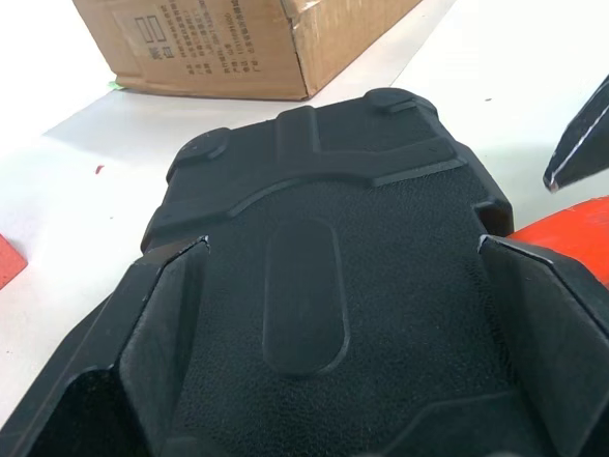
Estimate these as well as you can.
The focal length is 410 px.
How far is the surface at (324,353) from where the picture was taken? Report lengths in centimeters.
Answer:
Roughly 9 cm.
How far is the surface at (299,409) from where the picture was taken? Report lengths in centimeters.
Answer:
Roughly 8 cm.
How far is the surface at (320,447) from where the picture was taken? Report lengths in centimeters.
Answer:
Roughly 8 cm.
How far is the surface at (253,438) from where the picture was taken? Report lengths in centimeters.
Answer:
Roughly 8 cm.
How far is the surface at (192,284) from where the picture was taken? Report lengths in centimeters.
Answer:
Roughly 9 cm.
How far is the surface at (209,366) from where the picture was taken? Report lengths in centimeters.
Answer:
Roughly 9 cm.
